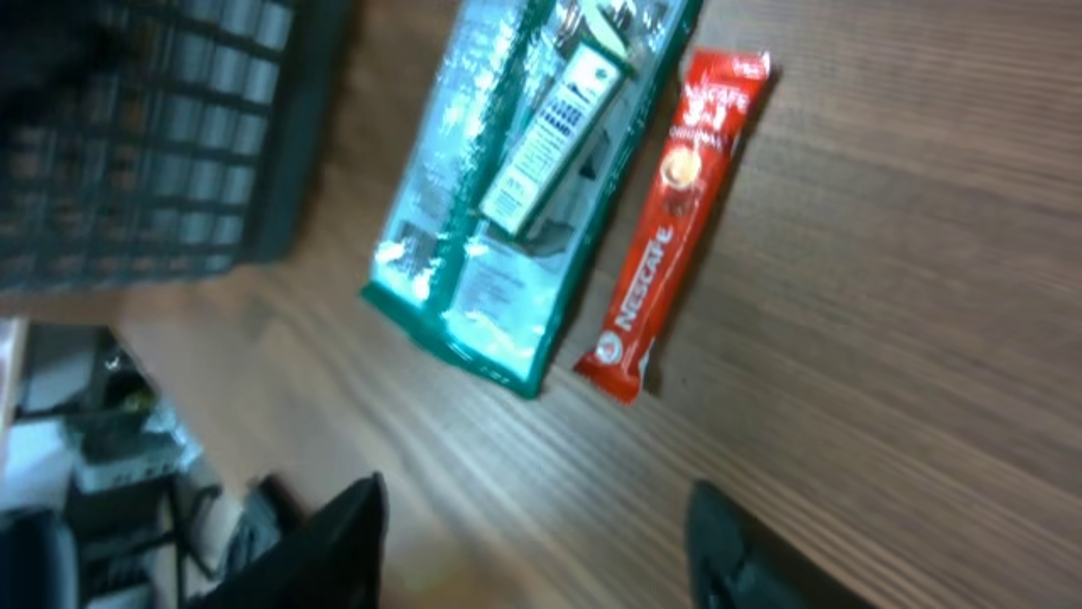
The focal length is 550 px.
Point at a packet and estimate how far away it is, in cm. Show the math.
Location: (731, 75)
Opposite edges: (598, 387), (737, 54)
Span in the image = √((737 − 598)² + (387 − 54)²) = 361 px
Real span ≈ 15.2 cm
Distance from the camera = focal length × real span ÷ span in the image = 550 × 15.2 ÷ 361 = 23.2 cm
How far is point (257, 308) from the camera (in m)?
0.46
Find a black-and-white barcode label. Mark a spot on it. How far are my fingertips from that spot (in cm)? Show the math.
Where the fingertips would meet: at (534, 505), depth ≈ 9.5 cm
Black-and-white barcode label: at (587, 82), depth ≈ 22.5 cm
Ahead = object depth − fingertip depth = 22.5 − 9.5 = 13.0 cm
Right of the fingertips ≈ 2.2 cm
Down from the fingertips ≈ -12.6 cm
Straight-line distance = √(ahead² + right² + down²) = √(13.0² + 2.2² + (-12.6)²) = 18.2 cm
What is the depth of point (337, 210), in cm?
39.6
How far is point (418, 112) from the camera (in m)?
0.34
